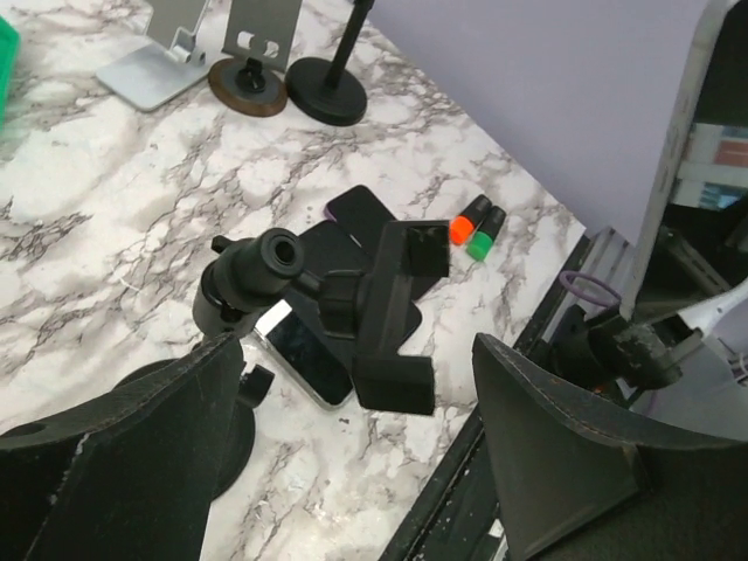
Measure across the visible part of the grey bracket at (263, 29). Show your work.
True size ≈ 6.7 cm
Endpoints: (228, 21), (292, 36)
Apparent size = √((292 - 228)² + (36 - 21)²) = 66 px
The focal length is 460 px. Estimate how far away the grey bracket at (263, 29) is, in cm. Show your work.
Distance from the camera = focal length × true size / apparent size = 460 × 6.7 / 66 = 46.7 cm
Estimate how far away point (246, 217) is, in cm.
46.3
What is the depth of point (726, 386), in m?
0.676
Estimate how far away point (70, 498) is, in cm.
6.6
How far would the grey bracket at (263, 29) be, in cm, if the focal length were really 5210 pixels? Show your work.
Distance from the camera = focal length × true size / apparent size = 5210 × 6.7 / 66 = 528.9 cm
